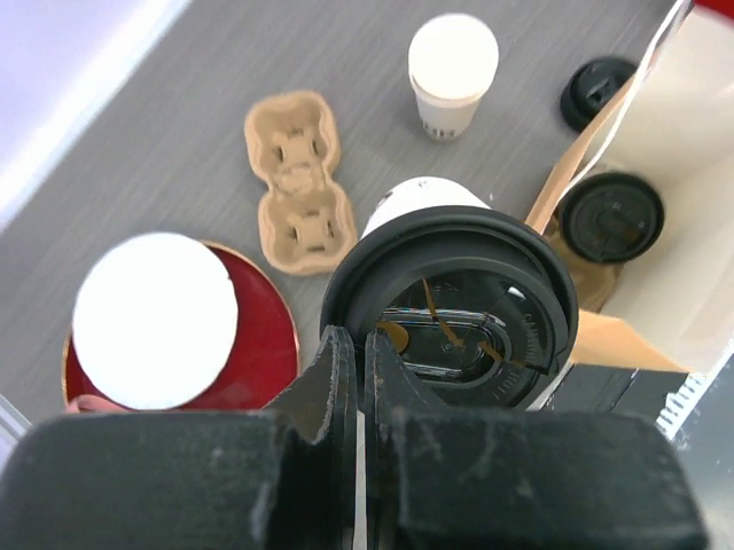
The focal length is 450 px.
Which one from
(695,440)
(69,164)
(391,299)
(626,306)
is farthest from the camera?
(69,164)

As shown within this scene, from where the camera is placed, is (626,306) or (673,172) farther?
(673,172)

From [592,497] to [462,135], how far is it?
0.58 meters

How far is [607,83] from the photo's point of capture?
511mm

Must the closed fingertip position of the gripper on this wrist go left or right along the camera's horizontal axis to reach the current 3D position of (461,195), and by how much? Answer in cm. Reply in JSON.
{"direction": "right", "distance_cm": 4.3}

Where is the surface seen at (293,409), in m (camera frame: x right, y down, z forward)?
(-0.013, 0.023, 0.079)

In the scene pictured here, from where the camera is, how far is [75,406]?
0.47 meters

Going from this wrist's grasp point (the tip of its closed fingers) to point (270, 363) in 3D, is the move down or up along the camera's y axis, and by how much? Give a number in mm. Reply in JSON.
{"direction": "down", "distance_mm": 86}

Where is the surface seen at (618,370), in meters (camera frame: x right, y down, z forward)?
(0.284, 0.106, 0.506)

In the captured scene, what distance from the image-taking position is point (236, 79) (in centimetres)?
61.2

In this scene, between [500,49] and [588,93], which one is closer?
[588,93]

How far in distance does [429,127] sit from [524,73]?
149 mm

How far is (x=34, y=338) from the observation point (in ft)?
1.94

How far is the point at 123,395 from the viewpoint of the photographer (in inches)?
20.50

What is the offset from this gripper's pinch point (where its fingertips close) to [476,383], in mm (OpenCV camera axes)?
(41, 18, 6)

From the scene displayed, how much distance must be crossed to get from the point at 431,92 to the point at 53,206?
0.53m

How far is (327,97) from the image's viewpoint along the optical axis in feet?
1.95

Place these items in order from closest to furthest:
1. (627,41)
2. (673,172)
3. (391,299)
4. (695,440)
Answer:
(391,299) → (673,172) → (695,440) → (627,41)

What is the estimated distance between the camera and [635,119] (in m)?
0.40

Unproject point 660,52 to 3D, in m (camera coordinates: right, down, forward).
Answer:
(0.211, -0.163, 0.321)

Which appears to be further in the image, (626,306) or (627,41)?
(627,41)

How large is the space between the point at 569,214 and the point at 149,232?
509mm

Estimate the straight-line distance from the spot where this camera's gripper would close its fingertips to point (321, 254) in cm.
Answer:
36.3

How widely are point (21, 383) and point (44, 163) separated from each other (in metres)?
0.30

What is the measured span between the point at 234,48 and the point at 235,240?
273 millimetres

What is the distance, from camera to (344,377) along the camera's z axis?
9.7 centimetres

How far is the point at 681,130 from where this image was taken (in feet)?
1.25
